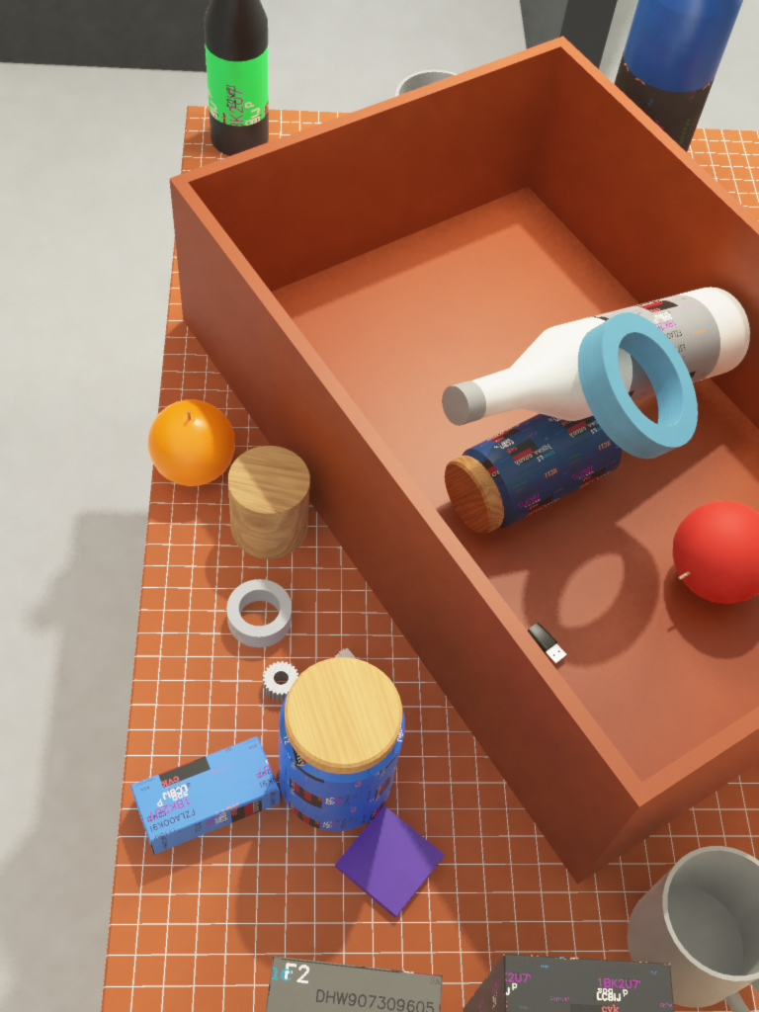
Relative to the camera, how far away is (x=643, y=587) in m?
0.973

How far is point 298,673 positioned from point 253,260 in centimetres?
38.6

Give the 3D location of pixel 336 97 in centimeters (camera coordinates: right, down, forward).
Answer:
(-8.0, -76.0, 220.6)

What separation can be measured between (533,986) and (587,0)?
1.742 metres

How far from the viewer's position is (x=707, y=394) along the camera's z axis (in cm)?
108.8

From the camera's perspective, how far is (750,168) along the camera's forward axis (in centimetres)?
126.4

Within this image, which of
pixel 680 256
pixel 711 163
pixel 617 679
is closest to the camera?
pixel 617 679

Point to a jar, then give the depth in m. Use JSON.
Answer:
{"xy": [339, 743], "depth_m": 0.751}

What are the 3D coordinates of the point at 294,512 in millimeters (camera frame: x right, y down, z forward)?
(-66, 5, 919)

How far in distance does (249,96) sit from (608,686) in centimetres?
66.1

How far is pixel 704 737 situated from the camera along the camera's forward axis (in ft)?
2.971

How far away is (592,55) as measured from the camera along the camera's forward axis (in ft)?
6.758

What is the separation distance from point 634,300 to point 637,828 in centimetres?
55.2

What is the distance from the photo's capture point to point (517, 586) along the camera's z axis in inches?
37.98

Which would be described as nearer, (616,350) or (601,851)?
(601,851)

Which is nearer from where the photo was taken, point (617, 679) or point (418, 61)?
point (617, 679)

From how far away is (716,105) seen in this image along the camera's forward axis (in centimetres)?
227.6

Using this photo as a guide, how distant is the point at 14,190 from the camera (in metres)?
2.017
